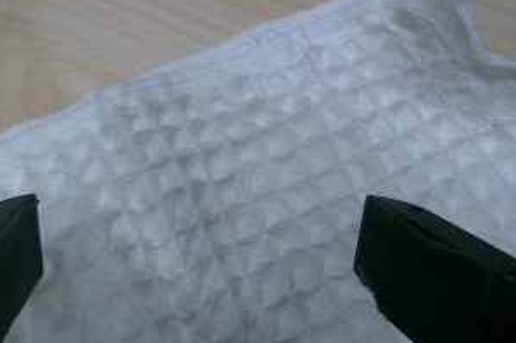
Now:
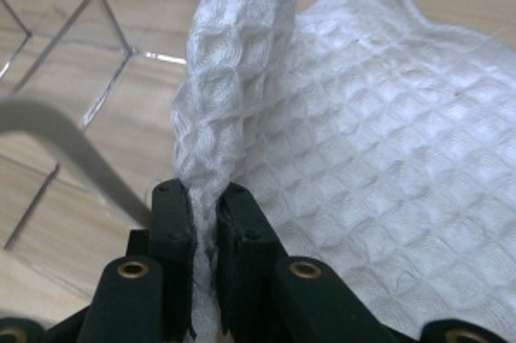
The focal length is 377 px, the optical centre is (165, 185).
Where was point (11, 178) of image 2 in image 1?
out of view
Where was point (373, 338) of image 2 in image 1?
on the gripper
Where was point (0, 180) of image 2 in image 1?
out of view
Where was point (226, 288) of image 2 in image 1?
on the gripper
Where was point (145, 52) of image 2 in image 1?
out of view
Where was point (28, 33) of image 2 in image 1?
out of view
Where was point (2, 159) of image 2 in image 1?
out of view
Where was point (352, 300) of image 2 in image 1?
on the gripper
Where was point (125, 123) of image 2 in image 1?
out of view
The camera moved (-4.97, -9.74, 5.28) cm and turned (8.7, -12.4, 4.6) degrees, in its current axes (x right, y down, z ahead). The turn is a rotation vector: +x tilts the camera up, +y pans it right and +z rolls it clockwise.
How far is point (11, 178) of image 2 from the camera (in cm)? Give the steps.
Same point in image 1: out of view, so can't triangulate
Depth ~ 19.4 cm
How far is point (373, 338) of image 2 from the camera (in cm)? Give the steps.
Same point in image 1: it moves with the camera, so can't triangulate
Depth ~ 5.2 cm
